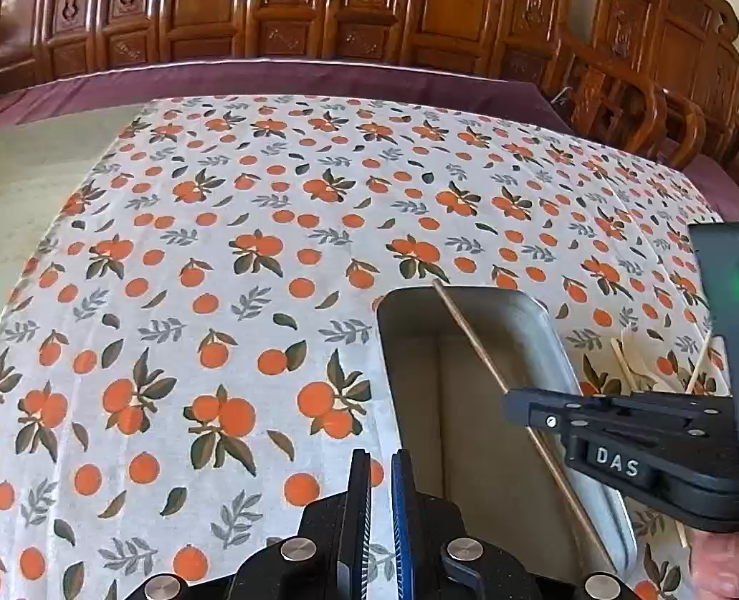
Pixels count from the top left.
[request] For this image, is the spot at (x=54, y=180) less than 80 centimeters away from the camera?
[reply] yes
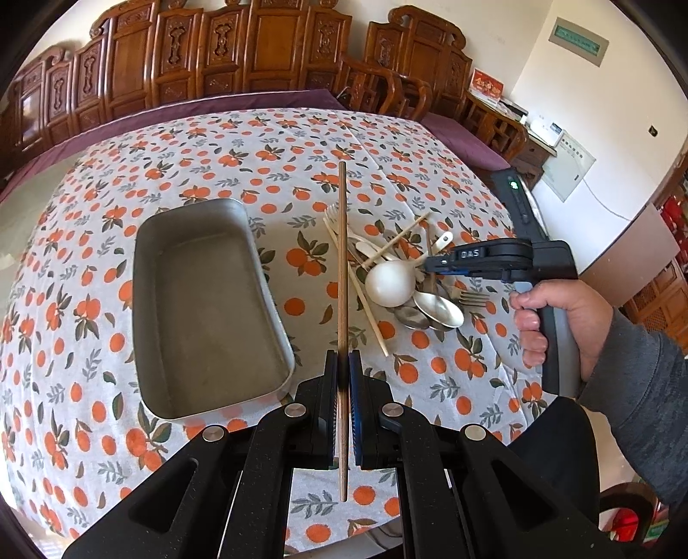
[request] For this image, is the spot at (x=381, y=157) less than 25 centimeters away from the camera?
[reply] no
